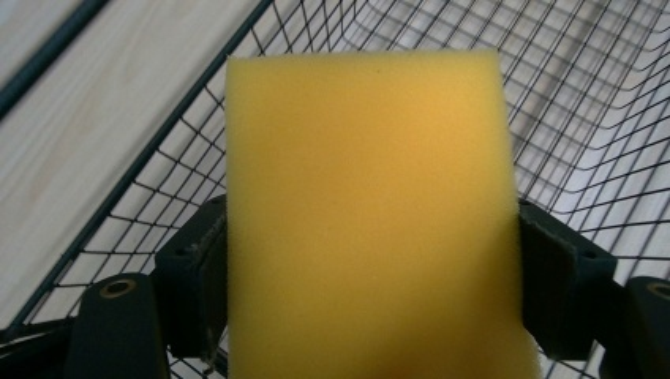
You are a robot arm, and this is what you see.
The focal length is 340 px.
the point at (218,250) depth (from camera) (centimetres): 7.4
real distance the point at (618,46) to the point at (397,281) (centimetres): 20.4
distance camera to the point at (441,76) (centimetres): 7.8
the point at (313,193)/the point at (598,90) farther from lens: point at (598,90)
the point at (395,236) depth (centimetres): 7.6
additional distance the point at (618,46) beyond the point at (397,281) (centimetres): 11.0
